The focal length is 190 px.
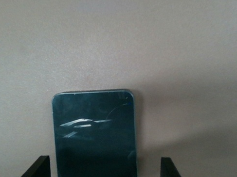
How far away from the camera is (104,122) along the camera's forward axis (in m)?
0.165

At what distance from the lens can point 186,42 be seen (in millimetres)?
169

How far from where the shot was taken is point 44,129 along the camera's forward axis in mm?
184

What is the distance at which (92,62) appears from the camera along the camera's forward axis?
178 mm

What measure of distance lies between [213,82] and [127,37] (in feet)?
0.287

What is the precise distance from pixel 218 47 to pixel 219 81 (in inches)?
1.19

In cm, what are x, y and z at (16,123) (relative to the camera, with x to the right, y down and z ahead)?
(-10.2, 3.5, 18.7)

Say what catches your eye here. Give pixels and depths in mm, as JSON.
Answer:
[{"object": "phone", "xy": [95, 136], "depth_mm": 167}]

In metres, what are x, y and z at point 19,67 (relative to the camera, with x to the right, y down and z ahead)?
(-0.097, -0.020, 0.185)

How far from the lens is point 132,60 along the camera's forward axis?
0.174 meters

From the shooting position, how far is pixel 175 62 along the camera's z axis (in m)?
0.170

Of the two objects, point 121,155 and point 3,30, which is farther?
point 3,30

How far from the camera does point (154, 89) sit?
17.3cm

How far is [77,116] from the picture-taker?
168 mm

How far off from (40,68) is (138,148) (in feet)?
0.399

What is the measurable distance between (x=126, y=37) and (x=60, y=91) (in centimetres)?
8.1
